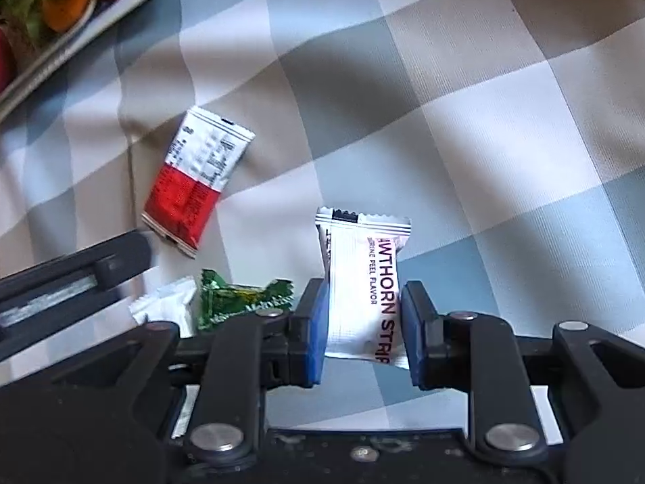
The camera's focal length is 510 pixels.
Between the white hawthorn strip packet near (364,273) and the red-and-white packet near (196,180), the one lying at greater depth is the red-and-white packet.
